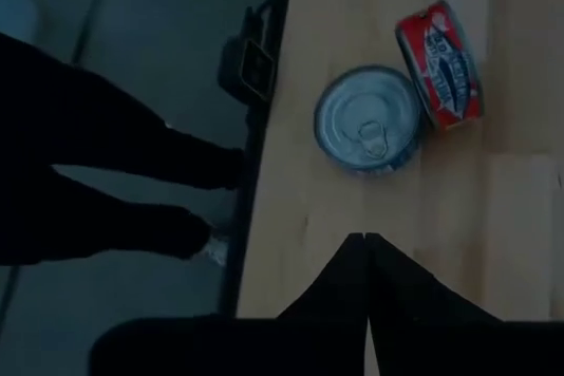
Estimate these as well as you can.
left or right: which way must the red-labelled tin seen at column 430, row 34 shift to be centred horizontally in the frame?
left
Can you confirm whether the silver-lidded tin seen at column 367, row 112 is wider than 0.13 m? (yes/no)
no
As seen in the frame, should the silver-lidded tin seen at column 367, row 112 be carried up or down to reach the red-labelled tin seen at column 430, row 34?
up
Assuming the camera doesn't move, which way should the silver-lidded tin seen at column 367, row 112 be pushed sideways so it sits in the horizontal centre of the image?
left
